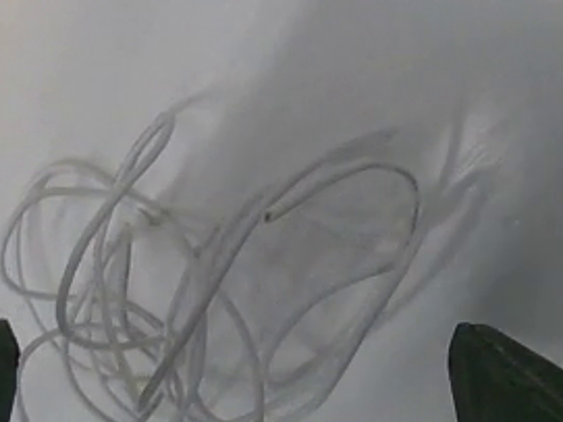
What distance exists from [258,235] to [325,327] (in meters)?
0.023

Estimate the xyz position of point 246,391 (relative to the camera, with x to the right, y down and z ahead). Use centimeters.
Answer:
(-0.8, 4.1, 18.4)

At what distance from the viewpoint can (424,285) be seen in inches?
6.08

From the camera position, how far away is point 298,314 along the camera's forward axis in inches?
6.68

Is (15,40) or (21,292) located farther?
(21,292)

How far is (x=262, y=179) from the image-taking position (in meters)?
0.162

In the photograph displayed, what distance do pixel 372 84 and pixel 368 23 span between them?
0.010m

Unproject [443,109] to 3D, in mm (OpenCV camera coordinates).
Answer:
(28, -17, 141)

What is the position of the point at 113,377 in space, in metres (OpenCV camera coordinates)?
(-0.042, 0.042, 0.202)

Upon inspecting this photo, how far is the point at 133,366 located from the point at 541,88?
0.382 feet

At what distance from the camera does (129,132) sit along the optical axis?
0.563ft

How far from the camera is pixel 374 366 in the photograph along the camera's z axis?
166 millimetres

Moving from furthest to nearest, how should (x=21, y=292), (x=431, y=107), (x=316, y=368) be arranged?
(x=21, y=292), (x=316, y=368), (x=431, y=107)

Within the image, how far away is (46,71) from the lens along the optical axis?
0.175m

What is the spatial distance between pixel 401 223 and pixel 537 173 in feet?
0.087

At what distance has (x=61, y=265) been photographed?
7.68 inches

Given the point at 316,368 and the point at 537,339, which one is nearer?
the point at 537,339

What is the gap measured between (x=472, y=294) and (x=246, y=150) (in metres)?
0.051

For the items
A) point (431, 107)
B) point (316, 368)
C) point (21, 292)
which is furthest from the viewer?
point (21, 292)

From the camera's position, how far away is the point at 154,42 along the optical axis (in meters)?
0.161

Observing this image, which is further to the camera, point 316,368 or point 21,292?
point 21,292

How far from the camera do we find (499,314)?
150mm

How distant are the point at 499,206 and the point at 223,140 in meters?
0.055
